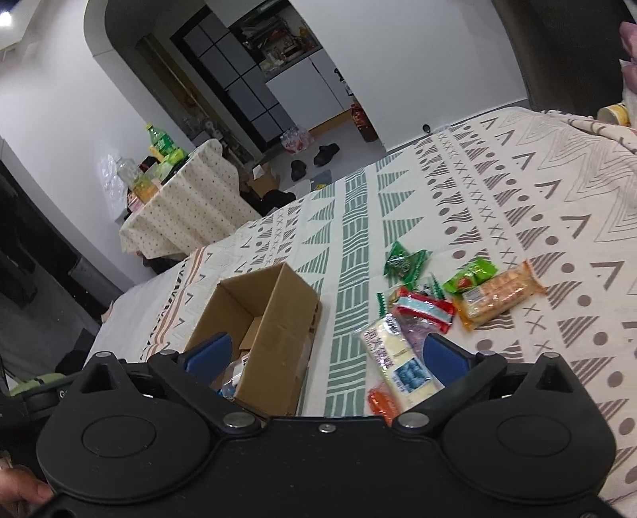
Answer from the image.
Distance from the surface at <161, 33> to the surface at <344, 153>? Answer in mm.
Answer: 2773 mm.
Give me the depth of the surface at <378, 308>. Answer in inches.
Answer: 14.9 in.
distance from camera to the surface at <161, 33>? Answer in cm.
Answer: 225.3 cm.
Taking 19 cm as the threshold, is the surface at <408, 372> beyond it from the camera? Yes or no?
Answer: Yes.
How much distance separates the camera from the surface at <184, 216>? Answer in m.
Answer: 0.997 m.
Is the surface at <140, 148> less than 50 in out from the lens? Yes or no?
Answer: No.
